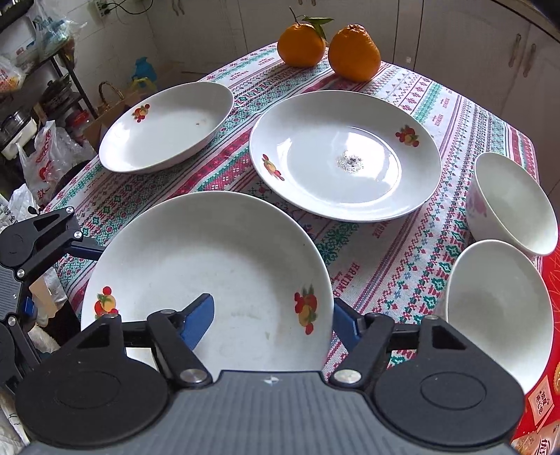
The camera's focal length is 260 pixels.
- The patterned tablecloth seen at x=371, y=252 or the spot at pixel x=193, y=168, farther from camera?
- The spot at pixel x=193, y=168, it's more distant.
- The spot at pixel x=331, y=307 or the spot at pixel x=183, y=265, farther from camera?
- The spot at pixel x=183, y=265, it's more distant.
- The spot at pixel x=243, y=242 or the spot at pixel x=421, y=365, farther from camera?
- The spot at pixel x=243, y=242, it's more distant.
- The spot at pixel x=219, y=340 or the spot at pixel x=163, y=272, farther from camera?
- The spot at pixel x=163, y=272, it's more distant.
- Give an estimate of the distance between the spot at pixel x=243, y=242 and the patterned tablecloth seen at x=371, y=252.
- ~10.0 cm
